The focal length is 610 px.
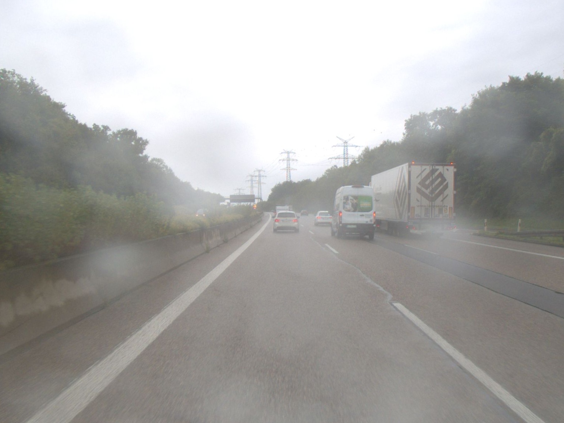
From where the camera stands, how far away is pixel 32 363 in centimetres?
619

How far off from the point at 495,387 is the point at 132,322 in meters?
4.86

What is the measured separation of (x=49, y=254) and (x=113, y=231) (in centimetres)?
277

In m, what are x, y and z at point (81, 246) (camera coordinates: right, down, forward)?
(-3.00, 0.50, 9.29)

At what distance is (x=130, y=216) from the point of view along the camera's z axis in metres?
11.8

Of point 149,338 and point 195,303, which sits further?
point 195,303

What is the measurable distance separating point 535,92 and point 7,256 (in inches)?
2424

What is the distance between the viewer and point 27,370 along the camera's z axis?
234 inches

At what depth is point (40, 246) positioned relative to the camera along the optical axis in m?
7.42

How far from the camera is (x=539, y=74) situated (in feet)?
199

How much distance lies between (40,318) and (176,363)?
6.81ft

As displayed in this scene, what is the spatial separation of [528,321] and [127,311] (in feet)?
19.2

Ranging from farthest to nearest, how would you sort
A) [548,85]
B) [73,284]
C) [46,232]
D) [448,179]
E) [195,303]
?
[548,85], [448,179], [195,303], [73,284], [46,232]

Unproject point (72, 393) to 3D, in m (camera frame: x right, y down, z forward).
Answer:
(-1.76, 1.46, 5.23)

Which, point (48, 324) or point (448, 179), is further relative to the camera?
point (448, 179)

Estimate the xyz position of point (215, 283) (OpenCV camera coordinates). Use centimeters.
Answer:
(-137, 141, 1260)

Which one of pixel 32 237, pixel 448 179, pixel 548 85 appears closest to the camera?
pixel 32 237

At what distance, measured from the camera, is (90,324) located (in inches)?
330

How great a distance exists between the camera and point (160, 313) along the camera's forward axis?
30.2 feet

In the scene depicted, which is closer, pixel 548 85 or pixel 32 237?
pixel 32 237

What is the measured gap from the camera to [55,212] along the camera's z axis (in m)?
7.93

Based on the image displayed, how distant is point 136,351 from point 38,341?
1.09 m

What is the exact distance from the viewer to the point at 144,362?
6304 millimetres
